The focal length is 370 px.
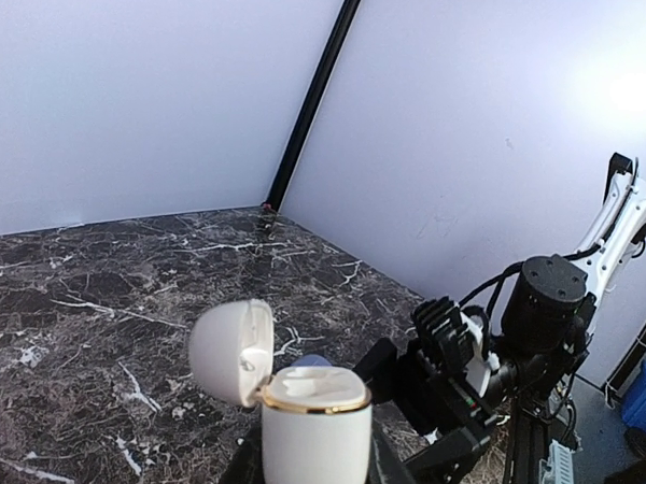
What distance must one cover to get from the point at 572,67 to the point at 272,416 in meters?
0.902

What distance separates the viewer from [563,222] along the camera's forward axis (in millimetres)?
693

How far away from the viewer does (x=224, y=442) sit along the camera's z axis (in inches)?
11.50

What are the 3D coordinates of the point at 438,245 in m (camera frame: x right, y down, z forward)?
(0.272, 0.009, 0.842)

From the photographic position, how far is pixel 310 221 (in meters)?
1.003

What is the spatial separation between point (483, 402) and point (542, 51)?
787mm

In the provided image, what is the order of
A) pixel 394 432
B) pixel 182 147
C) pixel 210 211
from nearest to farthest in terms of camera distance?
pixel 394 432 < pixel 182 147 < pixel 210 211

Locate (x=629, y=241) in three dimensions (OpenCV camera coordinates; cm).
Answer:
(34.7, -0.1, 31.8)

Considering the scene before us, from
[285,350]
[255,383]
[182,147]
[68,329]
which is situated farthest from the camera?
[182,147]

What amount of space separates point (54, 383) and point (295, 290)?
1.335ft

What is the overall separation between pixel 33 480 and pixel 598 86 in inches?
41.69

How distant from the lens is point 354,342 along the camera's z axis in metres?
0.533

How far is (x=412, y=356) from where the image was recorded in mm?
287

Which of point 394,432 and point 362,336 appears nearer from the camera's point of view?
point 394,432

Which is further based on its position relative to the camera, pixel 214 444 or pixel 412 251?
pixel 412 251

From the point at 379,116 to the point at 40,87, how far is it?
73.0 cm

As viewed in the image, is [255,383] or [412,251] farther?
[412,251]

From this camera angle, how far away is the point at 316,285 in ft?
2.143

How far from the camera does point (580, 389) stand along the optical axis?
0.634 meters

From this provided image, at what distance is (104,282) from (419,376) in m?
0.392

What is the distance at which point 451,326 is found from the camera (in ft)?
0.657

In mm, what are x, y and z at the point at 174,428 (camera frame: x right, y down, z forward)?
(-131, 167, 283)

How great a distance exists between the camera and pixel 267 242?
74.9 cm
